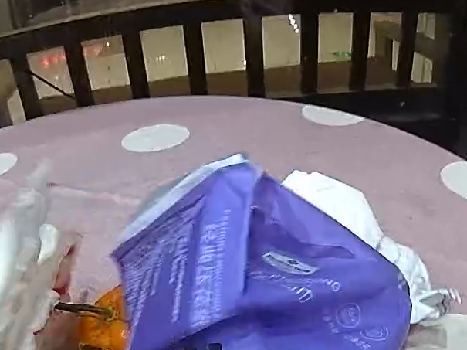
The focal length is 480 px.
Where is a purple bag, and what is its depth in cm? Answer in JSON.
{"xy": [231, 260], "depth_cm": 13.4}
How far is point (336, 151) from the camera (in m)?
0.421
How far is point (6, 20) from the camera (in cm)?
106.4
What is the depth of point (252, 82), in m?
1.116
